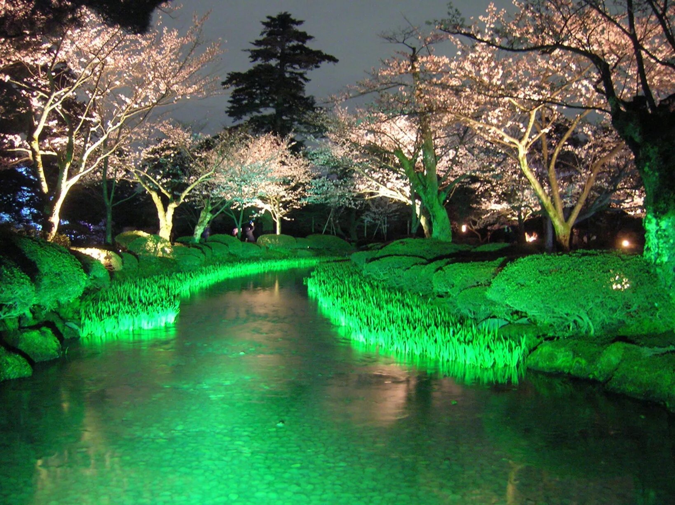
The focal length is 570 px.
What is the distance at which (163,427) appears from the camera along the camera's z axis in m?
4.84

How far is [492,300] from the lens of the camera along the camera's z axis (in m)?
8.12

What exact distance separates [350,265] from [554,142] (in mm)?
12802

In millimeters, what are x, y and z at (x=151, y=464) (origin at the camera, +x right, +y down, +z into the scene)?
(-1341, 1522, 4094)

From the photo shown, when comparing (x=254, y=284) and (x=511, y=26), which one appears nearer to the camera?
(x=511, y=26)

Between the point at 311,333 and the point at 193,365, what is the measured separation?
2725mm

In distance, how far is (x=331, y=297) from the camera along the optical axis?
12.5 m

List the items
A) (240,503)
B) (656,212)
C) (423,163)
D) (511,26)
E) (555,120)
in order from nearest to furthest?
(240,503) < (656,212) < (511,26) < (555,120) < (423,163)

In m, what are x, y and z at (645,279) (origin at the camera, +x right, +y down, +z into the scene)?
(3.55, 0.31, 6.54)

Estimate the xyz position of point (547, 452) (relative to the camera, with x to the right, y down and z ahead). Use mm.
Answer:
(1609, 1540, 4371)

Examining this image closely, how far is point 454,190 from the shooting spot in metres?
37.7

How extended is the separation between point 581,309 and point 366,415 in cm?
314

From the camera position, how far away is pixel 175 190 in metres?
38.9

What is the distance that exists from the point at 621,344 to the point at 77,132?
15.4m

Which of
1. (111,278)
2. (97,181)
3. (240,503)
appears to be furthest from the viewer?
(97,181)

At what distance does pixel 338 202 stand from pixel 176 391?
95.9ft

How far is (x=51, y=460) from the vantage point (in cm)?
416

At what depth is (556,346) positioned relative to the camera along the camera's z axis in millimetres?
6902

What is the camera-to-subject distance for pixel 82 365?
22.9ft

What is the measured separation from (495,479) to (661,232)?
404 cm

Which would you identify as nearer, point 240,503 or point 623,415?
point 240,503

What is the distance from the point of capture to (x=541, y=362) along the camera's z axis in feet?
22.4
